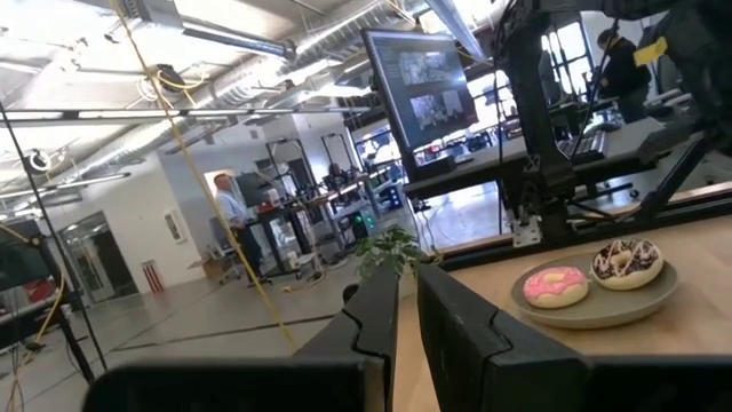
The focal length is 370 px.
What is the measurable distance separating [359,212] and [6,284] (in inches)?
143.63

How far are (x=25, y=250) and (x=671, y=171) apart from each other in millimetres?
2722

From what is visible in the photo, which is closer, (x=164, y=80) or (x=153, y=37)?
(x=153, y=37)

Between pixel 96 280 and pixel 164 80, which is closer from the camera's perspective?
pixel 164 80

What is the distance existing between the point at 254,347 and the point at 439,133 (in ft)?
7.65

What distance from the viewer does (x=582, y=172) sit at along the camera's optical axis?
3.190 ft

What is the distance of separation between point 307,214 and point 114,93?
2631 mm

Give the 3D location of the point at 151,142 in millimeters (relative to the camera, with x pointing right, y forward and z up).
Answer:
(-3140, 5307, 970)

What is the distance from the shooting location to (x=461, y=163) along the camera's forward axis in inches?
54.66

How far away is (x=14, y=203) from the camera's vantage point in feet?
15.09

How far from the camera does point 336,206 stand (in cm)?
502.3

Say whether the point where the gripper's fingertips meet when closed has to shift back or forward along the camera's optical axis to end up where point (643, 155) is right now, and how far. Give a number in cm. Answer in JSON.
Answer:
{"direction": "forward", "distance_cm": 28.4}

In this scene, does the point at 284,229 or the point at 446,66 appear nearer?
the point at 446,66

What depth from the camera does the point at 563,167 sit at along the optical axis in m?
0.67

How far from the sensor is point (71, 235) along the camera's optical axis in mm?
5426

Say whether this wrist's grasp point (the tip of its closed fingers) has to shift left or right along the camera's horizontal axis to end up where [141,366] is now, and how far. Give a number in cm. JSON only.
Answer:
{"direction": "left", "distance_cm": 3.2}

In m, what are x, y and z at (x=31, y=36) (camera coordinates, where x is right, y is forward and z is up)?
(-2.649, 2.882, 1.362)

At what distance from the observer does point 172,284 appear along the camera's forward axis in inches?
223.22

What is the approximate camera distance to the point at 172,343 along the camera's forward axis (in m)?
3.62

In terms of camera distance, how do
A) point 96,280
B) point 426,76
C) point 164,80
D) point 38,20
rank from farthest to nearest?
point 96,280
point 164,80
point 38,20
point 426,76

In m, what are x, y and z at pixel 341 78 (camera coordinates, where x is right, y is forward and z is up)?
(-0.398, 5.348, 1.898)

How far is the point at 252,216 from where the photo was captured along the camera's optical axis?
16.197 ft

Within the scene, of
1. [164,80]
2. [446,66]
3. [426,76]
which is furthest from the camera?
[164,80]

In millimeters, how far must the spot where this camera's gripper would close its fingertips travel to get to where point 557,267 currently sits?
555

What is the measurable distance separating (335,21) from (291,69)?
2.630ft

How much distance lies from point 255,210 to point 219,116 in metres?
1.50

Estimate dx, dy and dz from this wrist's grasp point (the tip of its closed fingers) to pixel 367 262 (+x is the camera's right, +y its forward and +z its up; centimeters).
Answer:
(-1.2, 60.1, -8.2)
